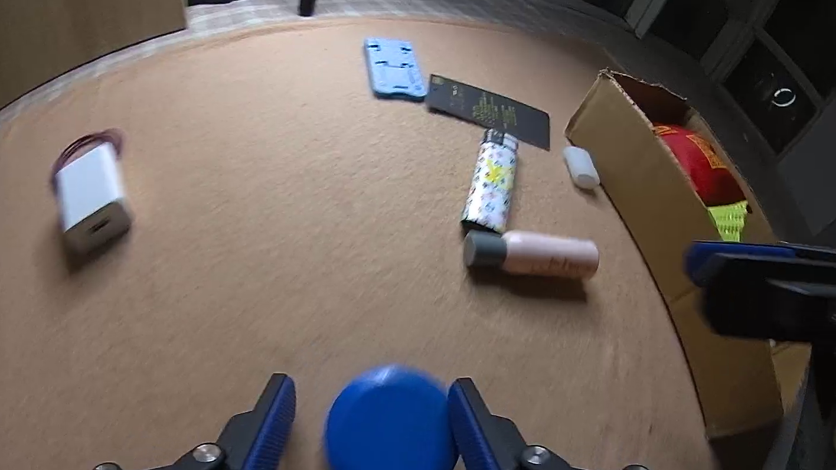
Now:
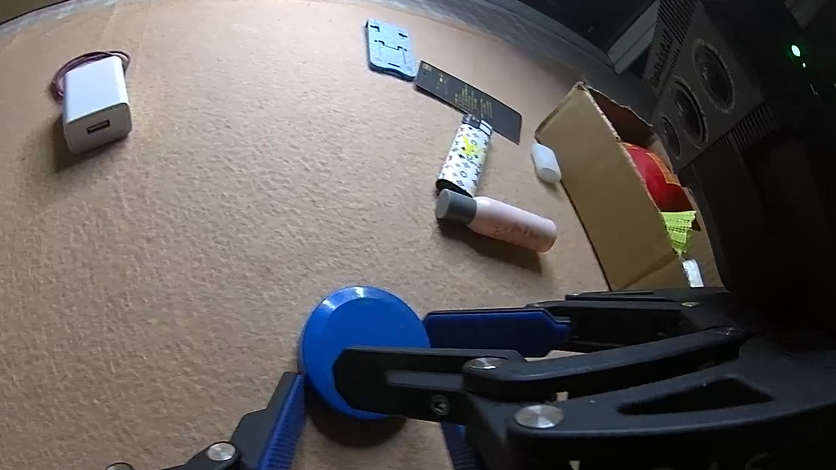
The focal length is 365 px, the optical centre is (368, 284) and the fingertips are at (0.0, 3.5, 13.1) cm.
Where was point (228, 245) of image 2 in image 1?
[246, 335]
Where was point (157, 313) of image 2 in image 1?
[187, 413]
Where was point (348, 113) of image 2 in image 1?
[355, 158]
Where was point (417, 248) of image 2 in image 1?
[445, 306]
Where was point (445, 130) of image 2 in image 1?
[466, 153]
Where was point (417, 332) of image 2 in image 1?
[440, 412]
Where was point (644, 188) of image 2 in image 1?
[689, 185]
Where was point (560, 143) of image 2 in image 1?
[594, 143]
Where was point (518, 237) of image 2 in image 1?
[556, 270]
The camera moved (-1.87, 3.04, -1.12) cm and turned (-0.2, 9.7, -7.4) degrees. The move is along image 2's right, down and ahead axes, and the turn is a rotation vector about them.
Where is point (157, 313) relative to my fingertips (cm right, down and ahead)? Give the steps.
Same point in image 1: (187, 413)
Lens distortion: too large to triangulate
Depth: about 12.7 cm
Right of the camera: about -8.4 cm
Down from the camera: about 1.2 cm
From the fingertips = (right, down, depth) - fingertips = (-8.4, 1.2, 12.7) - (0.0, 3.5, 13.1) = (-8.4, -2.3, -0.4) cm
Would closing now pinch that exact spot? no
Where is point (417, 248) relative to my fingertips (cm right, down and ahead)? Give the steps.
Same point in image 1: (445, 306)
Lens distortion: small
Without the rotation = (445, 306) rotated by (0.2, -9.7, 7.4) degrees = (379, 310)
Shift in y = 310 - 248 = 62 px
Pixels from centre = 310 - 284 = 26 px
Depth = (focal length * move down - pixels from centre * move ahead) / shift = (365 * 3.04 - 26 * (-1.12)) / 62 = (1109.6 - (-29.12)) / 62 = 1138.72 / 62 = 18.4 cm
Right of the camera = (x - centre x) * depth / focal length = (417 - 368) * 18.4 / 365 = 2.5 cm
Down from the camera = (y - centre y) * depth / focal length = (248 - 284) * 18.4 / 365 = -1.8 cm
From the fingertips = (right, down, depth) - fingertips = (2.5, -1.8, 18.4) - (0.0, 3.5, 13.1) = (2.5, -5.3, 5.3) cm
Would closing now pinch that exact spot? no
